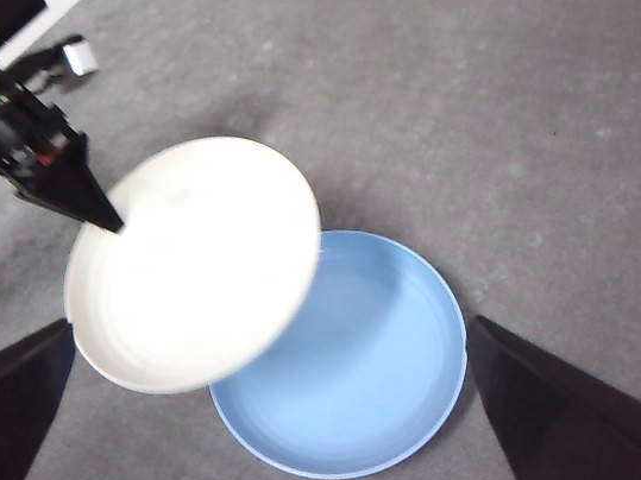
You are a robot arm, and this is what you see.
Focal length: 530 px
**Question:** Width of the white plate at 180,297 greater than 8.4 centimeters? Return a boolean.
**Answer:** true

**Question:** what is distance of the blue plate at 357,385 to the camera
**Answer:** 40.7 centimeters

